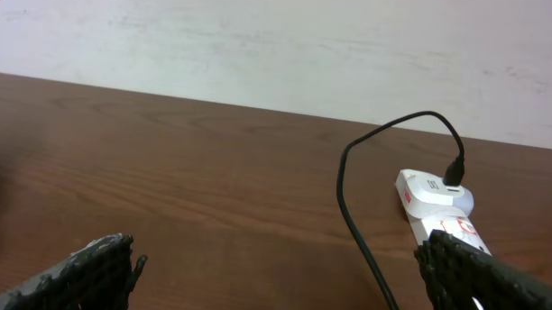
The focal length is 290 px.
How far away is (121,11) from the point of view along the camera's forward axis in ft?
1.818

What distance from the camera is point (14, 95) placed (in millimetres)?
573

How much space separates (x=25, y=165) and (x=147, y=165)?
0.159 m

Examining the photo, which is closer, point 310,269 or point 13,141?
point 310,269

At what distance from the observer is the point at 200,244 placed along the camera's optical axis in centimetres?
30.0

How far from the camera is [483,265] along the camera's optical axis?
0.073 metres

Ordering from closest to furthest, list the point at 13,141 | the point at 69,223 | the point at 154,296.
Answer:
the point at 154,296 → the point at 69,223 → the point at 13,141

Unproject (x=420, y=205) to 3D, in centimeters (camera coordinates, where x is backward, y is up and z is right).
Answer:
(-32.5, -5.5, 16.0)

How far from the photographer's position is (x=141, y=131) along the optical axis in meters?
0.492

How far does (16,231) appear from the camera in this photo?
0.294 m

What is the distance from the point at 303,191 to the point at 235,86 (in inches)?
11.98

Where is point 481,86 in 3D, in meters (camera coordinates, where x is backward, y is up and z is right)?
(-0.532, 0.125, 0.371)

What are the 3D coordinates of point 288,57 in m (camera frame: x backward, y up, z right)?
(-0.555, 0.185, 0.023)

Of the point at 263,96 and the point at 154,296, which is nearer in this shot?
the point at 154,296

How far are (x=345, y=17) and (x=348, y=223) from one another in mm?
359

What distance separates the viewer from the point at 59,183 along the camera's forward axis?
0.362 m

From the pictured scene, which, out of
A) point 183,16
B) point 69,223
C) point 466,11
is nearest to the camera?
point 69,223

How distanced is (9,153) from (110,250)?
18.27 inches

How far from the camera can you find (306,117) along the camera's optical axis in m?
0.600

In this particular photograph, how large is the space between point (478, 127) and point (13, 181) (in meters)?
0.756

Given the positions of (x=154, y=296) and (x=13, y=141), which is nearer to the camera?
(x=154, y=296)

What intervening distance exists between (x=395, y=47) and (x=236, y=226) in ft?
1.378

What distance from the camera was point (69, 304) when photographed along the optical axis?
0.214 ft
